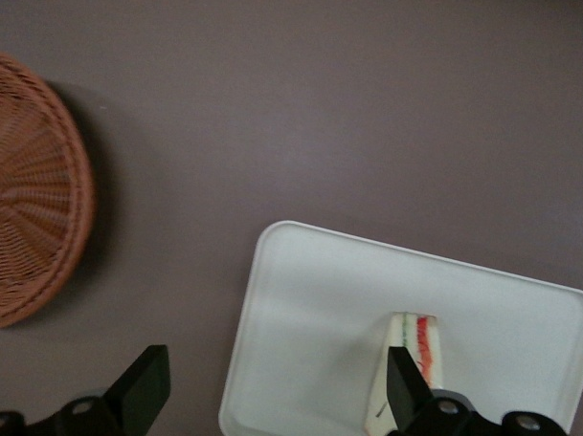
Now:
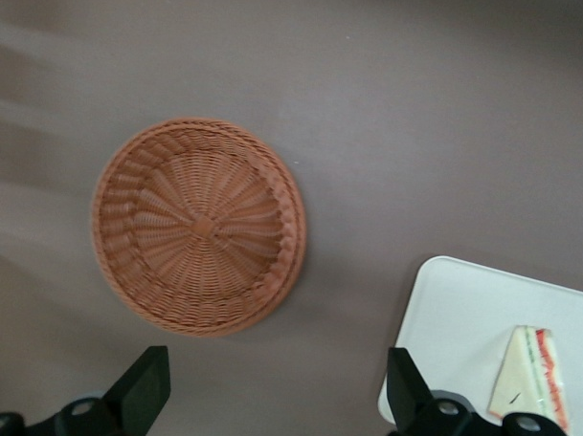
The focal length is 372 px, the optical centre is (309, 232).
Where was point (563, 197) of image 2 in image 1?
[442, 139]
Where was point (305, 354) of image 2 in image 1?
[127, 355]
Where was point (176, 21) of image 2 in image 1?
out of view
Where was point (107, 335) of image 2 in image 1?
out of view
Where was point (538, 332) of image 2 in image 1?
[420, 320]
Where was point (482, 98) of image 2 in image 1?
[330, 15]
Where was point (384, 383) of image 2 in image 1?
[226, 393]
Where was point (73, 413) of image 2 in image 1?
on the gripper
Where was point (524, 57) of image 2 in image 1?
out of view
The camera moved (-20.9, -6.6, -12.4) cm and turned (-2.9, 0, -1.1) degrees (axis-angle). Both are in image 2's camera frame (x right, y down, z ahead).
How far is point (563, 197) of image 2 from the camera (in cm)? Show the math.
In image 1: (442, 139)
Lens distortion: small
Corrected for the turn = (442, 139) rotated by (2.9, 0, 1.1) degrees = (446, 121)
Parallax in x = 446 - 563 = -117 px
Pixels from centre = 446 - 309 = 137 px
Depth = (focal length * move right - pixels from centre * move ahead) / parallax = (372 * (-20.9) - 137 * (-12.4)) / (-117) = (-7774.8 - (-1698.8)) / (-117) = -6076 / (-117) = 51.9 cm
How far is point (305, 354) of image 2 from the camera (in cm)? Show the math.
In image 1: (127, 355)
Lens distortion: small
Corrected for the turn = (127, 355) rotated by (2.9, 0, 1.1) degrees = (128, 331)
Parallax in x = 128 - 305 = -177 px
Pixels from centre = 128 - 309 = -181 px
Depth = (focal length * move right - pixels from centre * move ahead) / parallax = (372 * (-20.9) - (-181) * (-12.4)) / (-177) = (-7774.8 - 2244.4) / (-177) = -10019.2 / (-177) = 56.6 cm
